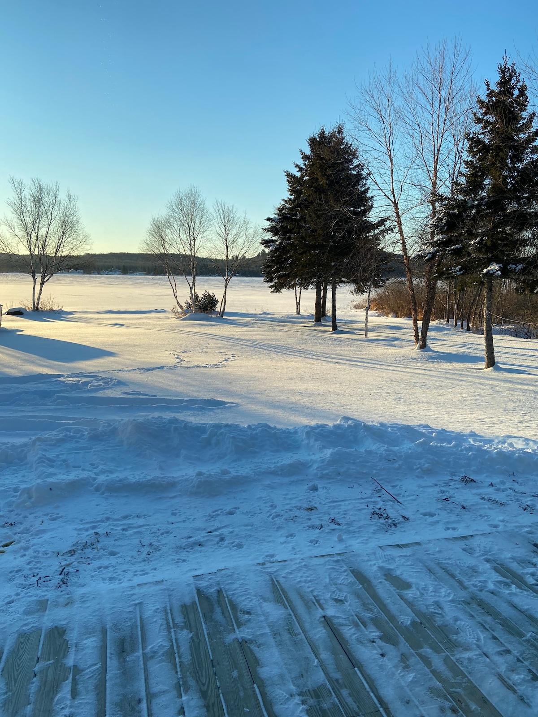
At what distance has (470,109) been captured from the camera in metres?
13.1

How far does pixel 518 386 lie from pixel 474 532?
7.68m

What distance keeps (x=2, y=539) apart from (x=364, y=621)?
2472 mm

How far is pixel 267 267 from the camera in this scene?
27.5 meters

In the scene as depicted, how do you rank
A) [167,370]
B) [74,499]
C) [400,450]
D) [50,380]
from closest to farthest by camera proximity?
[74,499], [400,450], [50,380], [167,370]

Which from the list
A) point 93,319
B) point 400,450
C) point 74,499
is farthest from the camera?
point 93,319

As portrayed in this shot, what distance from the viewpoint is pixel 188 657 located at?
2.30 metres

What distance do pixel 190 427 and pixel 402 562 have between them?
2910mm

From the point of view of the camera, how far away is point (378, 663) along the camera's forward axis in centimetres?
227

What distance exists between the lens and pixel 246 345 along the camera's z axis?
52.1ft

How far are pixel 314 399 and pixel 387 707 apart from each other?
6047 millimetres

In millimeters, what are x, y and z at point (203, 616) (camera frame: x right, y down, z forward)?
(-362, 1433, 2566)

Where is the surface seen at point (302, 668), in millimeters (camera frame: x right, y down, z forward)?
(163, 1497, 2229)

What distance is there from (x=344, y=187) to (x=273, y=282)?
10256 millimetres

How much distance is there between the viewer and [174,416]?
21.7 ft

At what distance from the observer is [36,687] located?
6.88 feet

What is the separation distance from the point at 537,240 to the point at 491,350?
9.89 ft

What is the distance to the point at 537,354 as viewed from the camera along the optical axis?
15.7 meters

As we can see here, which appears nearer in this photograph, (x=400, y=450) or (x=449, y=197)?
(x=400, y=450)

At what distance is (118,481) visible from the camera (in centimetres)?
409

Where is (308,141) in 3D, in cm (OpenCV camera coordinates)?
(193, -1066, 2272)

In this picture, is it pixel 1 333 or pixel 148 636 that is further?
pixel 1 333

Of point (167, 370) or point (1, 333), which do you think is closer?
point (167, 370)
